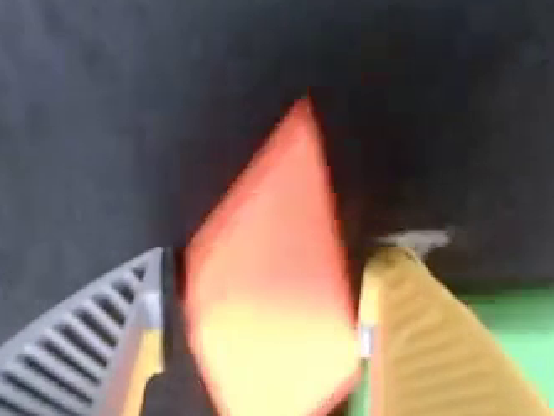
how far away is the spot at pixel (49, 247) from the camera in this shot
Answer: About 0.116 m
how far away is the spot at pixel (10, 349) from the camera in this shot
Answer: About 0.098 m
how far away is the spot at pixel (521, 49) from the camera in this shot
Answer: About 0.100 m
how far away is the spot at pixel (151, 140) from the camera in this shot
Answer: About 0.104 m
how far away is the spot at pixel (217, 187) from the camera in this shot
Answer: About 0.110 m
